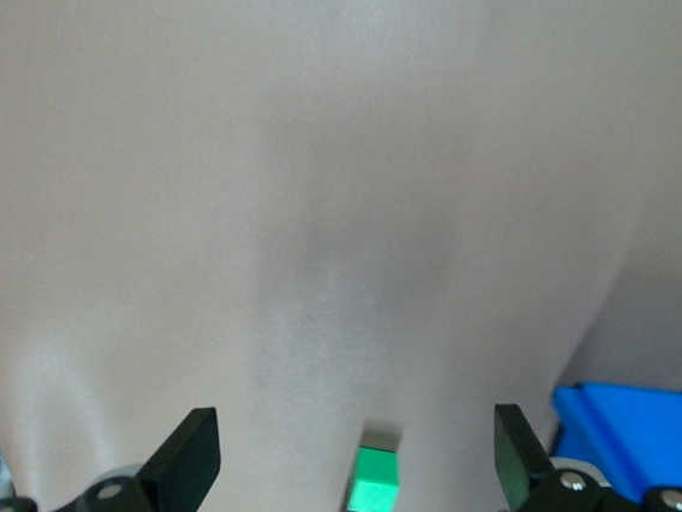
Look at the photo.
TCP correction for the green cube: right by 0.3 cm, down by 16.0 cm
the green cube forward separation from the fingertips along the gripper's axis: 20.8 cm
